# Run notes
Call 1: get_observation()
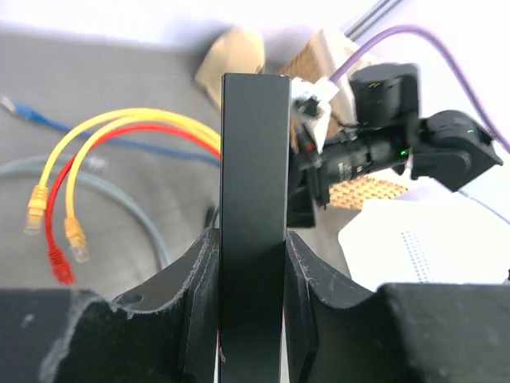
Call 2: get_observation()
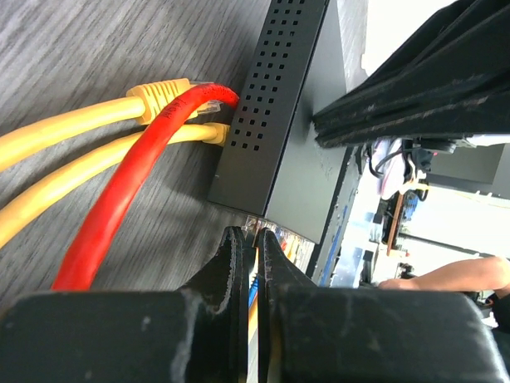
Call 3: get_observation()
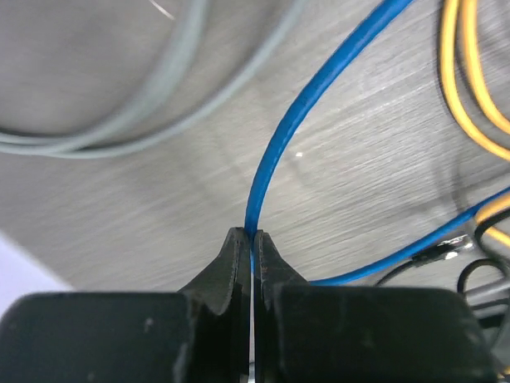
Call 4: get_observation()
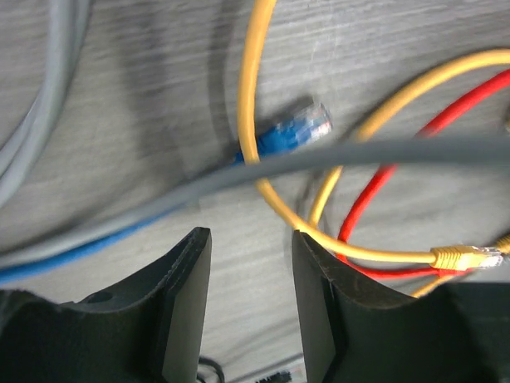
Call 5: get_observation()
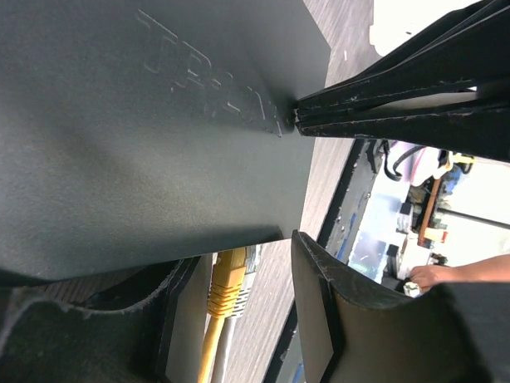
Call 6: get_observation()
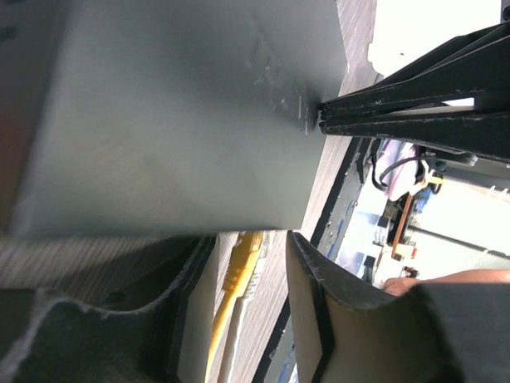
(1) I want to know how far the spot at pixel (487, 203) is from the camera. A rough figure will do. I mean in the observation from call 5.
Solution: About 323 cm.
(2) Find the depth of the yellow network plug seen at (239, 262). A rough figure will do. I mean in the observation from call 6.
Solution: About 15 cm.
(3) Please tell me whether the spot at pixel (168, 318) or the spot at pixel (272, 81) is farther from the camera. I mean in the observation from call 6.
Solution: The spot at pixel (272, 81).
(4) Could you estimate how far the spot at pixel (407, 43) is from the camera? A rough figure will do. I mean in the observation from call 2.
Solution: About 14 cm.
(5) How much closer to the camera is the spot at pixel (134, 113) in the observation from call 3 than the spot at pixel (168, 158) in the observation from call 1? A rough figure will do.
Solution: 32 cm.
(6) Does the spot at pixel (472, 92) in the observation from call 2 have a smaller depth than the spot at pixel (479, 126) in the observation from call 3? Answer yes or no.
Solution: Yes.
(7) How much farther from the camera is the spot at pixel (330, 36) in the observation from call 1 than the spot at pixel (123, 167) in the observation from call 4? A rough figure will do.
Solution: 60 cm.
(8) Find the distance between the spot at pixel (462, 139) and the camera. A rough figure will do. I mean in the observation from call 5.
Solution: About 10 cm.
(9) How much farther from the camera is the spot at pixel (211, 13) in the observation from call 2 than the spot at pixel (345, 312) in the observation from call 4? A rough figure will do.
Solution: 7 cm.
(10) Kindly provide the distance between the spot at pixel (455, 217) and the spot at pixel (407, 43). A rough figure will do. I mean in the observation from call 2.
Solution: About 409 cm.
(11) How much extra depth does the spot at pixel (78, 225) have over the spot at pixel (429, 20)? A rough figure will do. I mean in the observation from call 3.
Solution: About 11 cm.
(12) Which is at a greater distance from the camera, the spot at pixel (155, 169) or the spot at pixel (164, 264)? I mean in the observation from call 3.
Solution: The spot at pixel (164, 264).
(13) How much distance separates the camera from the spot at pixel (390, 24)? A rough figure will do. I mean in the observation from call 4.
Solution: About 13 cm.
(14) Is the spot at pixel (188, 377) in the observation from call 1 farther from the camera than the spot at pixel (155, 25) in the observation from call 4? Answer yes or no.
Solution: No.
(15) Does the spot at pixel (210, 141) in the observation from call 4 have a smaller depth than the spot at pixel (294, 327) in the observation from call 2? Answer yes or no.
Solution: No.
